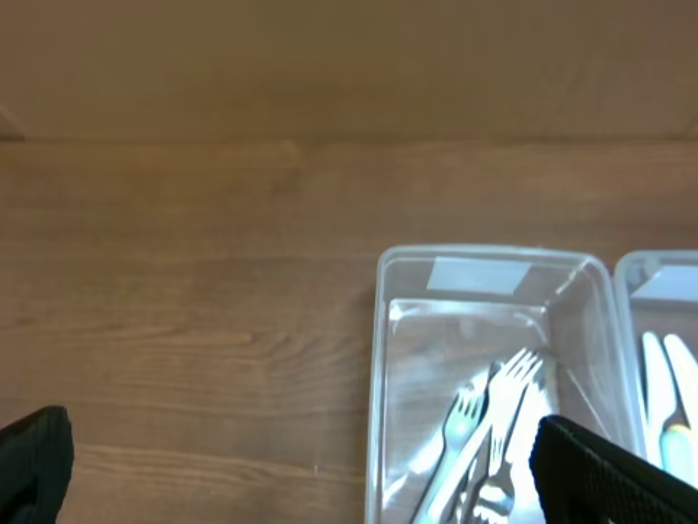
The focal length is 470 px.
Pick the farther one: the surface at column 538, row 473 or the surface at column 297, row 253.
the surface at column 297, row 253
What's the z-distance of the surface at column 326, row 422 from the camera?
approximately 44.5 centimeters
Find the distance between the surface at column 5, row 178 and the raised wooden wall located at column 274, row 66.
approximately 39.7 centimeters
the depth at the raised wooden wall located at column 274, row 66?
approximately 47.8 centimeters
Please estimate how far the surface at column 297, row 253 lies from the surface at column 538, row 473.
approximately 43.7 centimeters
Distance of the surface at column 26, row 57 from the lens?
approximately 47.0 centimeters
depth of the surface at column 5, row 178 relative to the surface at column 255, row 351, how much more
approximately 10.1 centimeters
